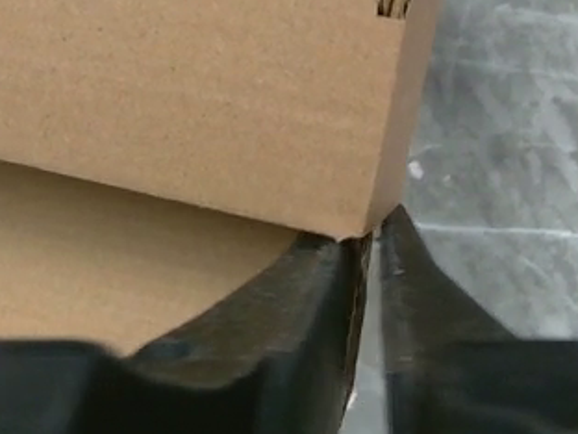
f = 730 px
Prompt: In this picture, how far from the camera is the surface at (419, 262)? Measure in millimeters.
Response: Its depth is about 108 millimeters.

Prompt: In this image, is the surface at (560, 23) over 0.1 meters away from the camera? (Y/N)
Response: Y

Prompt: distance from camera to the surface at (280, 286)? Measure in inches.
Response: I'd estimate 4.1 inches.

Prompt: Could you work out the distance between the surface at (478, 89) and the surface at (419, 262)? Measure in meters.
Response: Just about 0.248 meters.

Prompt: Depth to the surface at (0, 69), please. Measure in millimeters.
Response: Looks like 123 millimeters.

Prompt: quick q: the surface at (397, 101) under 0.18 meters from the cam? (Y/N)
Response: Y

